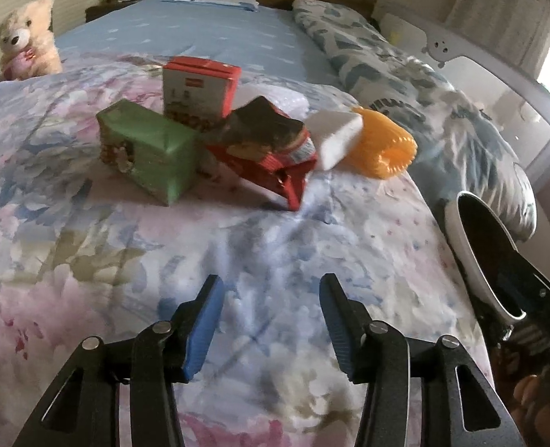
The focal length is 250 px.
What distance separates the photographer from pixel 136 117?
0.15 meters

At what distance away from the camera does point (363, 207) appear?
0.22 m

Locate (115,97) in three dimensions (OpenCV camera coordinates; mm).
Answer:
(-187, -147, 225)

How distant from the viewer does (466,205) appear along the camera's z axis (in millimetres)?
292

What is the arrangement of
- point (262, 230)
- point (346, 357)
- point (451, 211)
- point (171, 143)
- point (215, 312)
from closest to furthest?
point (346, 357) → point (215, 312) → point (171, 143) → point (262, 230) → point (451, 211)

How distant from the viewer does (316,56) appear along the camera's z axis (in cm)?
78.4

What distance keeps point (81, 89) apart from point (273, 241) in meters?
0.31

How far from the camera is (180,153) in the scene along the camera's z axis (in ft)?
0.47

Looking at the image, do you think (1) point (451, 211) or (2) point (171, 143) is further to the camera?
(1) point (451, 211)

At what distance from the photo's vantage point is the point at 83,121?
0.19 metres

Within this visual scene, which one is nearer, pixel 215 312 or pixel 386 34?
pixel 215 312

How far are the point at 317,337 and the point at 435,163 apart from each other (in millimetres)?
340

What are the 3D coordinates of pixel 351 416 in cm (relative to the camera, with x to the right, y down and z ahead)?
(4.5, 11.3, 11.1)

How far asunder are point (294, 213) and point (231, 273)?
69 millimetres

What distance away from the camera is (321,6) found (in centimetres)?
130.7

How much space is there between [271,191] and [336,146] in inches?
2.85

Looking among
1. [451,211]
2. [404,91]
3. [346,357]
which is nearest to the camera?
[346,357]

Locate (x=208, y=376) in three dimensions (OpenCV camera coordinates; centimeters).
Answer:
(-3.4, 8.0, 11.1)

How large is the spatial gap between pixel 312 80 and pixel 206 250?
62.1 cm

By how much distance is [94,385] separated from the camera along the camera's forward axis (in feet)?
0.15

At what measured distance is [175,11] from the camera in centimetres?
86.0

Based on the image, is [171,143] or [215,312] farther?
[171,143]

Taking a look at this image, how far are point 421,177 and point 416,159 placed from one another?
31mm
